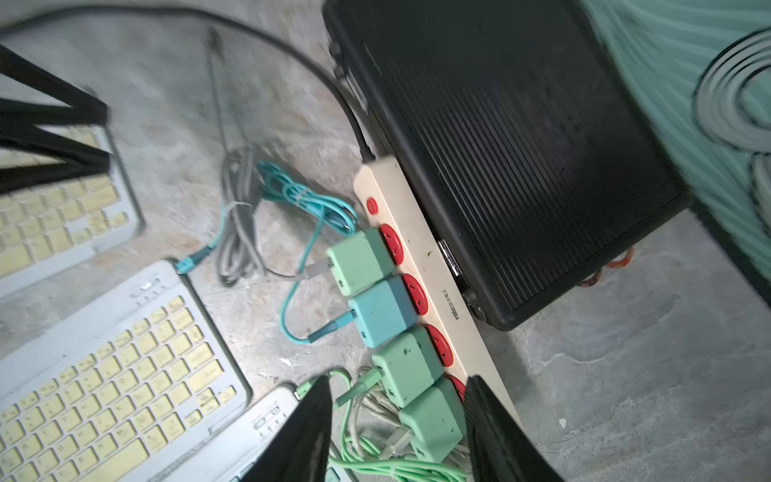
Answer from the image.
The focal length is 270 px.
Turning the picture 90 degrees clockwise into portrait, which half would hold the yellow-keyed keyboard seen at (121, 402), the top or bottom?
top
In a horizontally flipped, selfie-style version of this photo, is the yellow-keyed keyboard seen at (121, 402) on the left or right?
right
